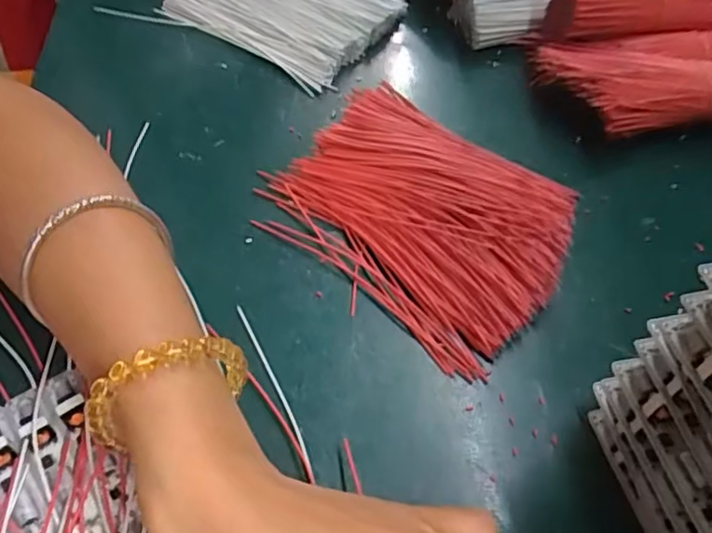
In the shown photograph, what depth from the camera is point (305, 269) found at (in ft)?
1.028

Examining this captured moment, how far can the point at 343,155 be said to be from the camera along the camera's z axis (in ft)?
1.106

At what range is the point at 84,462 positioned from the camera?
23.9 cm

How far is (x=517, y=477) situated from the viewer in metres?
0.257

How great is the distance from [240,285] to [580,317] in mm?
173

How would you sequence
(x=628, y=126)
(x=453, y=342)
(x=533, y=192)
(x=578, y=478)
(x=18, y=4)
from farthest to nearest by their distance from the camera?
(x=18, y=4)
(x=628, y=126)
(x=533, y=192)
(x=453, y=342)
(x=578, y=478)

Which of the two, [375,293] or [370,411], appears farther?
[375,293]

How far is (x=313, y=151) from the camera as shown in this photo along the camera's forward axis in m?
0.343

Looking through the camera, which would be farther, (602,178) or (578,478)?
(602,178)

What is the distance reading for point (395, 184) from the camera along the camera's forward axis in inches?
12.83

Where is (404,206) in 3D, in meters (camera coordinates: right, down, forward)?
(0.026, -0.031, 0.317)

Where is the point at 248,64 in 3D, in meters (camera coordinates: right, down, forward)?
(-0.073, -0.136, 0.410)

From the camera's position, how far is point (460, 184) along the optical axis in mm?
322

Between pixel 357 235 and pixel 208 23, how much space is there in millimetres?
221

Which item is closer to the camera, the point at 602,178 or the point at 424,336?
the point at 424,336

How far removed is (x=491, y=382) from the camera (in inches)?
11.16

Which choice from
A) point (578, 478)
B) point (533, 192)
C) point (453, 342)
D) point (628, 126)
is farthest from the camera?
point (628, 126)

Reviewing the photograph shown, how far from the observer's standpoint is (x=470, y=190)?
1.048 ft

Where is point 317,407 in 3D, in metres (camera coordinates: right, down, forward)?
(-0.017, 0.063, 0.270)

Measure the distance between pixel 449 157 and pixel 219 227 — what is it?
5.15 inches

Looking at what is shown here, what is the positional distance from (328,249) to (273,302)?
42mm

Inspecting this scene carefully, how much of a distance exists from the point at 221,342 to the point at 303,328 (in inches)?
2.91

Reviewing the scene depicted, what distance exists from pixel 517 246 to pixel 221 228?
155mm
